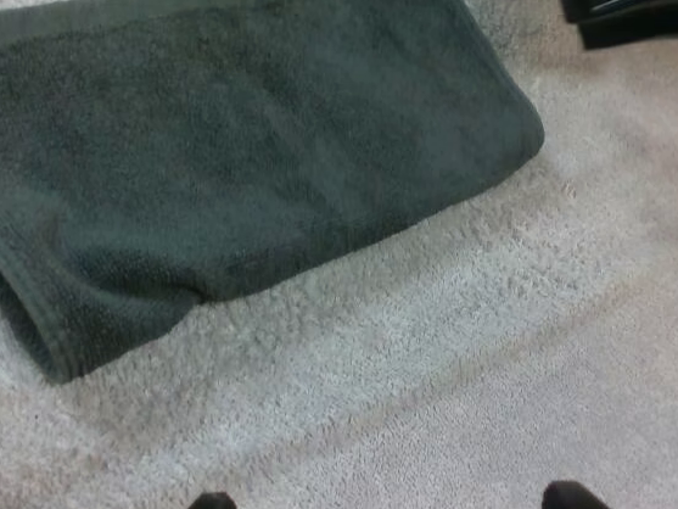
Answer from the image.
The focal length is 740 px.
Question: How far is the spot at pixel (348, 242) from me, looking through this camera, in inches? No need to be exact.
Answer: 13 in.

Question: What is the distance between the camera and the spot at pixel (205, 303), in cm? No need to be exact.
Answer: About 29 cm.

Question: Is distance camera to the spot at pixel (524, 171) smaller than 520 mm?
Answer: yes

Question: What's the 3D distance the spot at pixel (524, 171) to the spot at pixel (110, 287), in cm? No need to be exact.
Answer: Just about 23 cm.

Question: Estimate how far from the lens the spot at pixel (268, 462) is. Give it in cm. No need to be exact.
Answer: It's roughly 28 cm from the lens.

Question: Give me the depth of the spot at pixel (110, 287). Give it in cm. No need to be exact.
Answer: It's 27 cm away.

